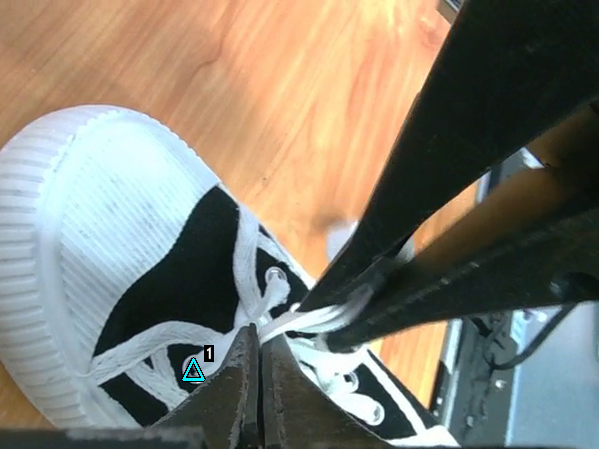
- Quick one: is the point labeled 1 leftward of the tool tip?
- Yes
